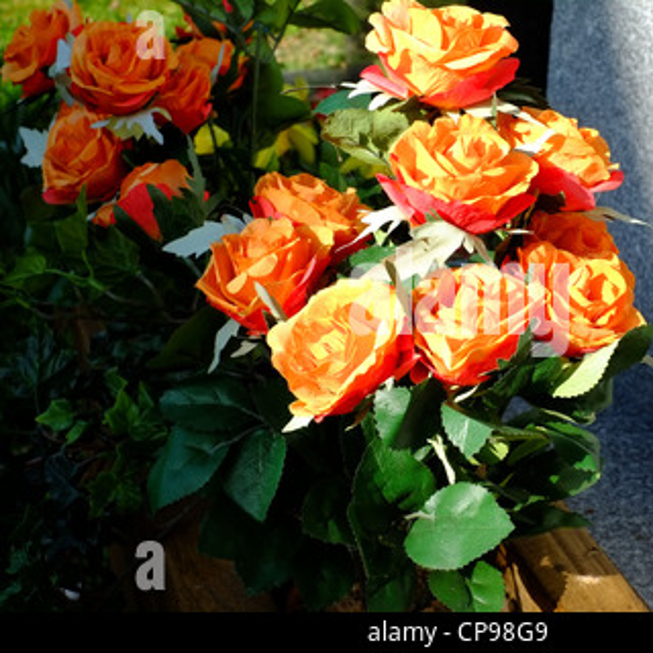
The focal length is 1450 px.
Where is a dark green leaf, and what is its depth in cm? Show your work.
Pixel: (456, 527)
Edges: (407, 551), (498, 507)
Apparent size = √((498 - 407)² + (551 - 507)²) = 101 px
Real size ≈ 5.5 cm
Depth = focal length × real size / apparent size = 1450 × 5.5 / 101 = 79.0 cm
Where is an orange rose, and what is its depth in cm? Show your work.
Pixel: (460, 174)
Edges: (390, 160), (533, 196)
Apparent size = √((533 - 390)² + (196 - 160)²) = 147 px
Real size ≈ 7.7 cm
Depth = focal length × real size / apparent size = 1450 × 7.7 / 147 = 76.0 cm
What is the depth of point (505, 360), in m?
0.743
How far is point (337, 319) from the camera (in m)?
0.733
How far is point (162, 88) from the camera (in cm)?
90.1
